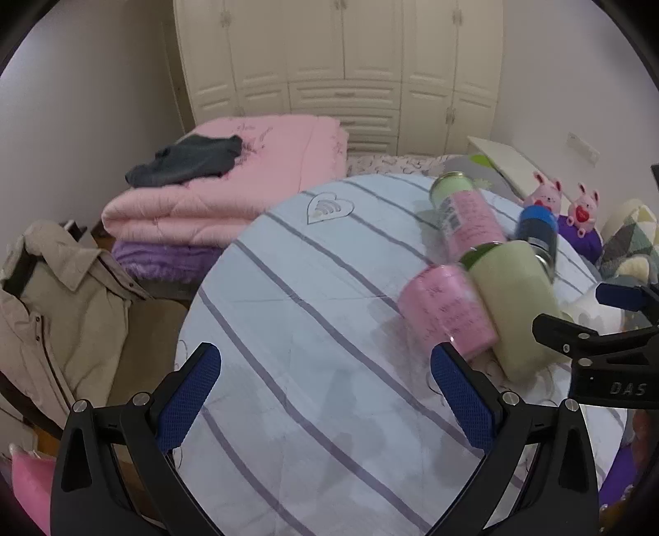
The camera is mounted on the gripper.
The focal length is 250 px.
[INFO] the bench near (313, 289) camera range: 24 cm
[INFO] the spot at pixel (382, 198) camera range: 33 cm
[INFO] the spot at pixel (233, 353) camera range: 20 cm
